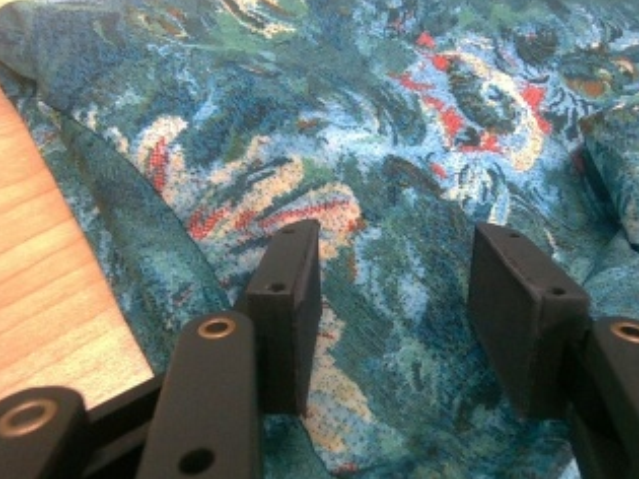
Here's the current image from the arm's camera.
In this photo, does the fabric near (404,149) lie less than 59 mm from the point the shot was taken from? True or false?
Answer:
False
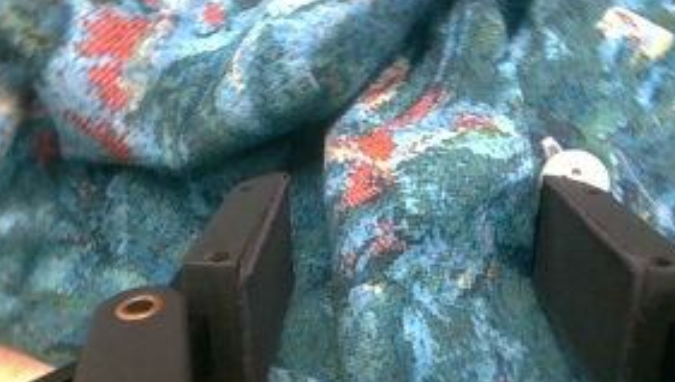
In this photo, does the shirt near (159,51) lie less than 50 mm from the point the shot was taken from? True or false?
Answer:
False
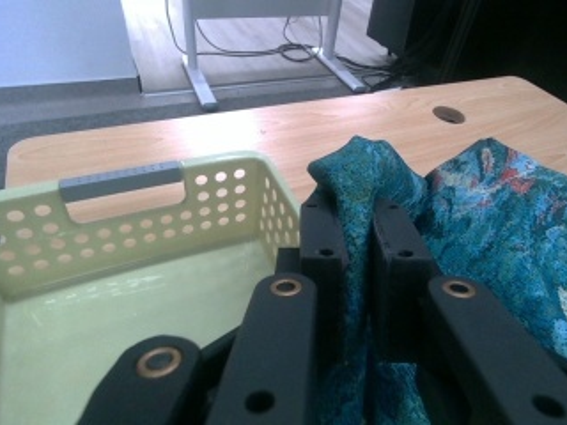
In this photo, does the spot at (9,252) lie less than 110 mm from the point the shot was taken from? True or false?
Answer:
False
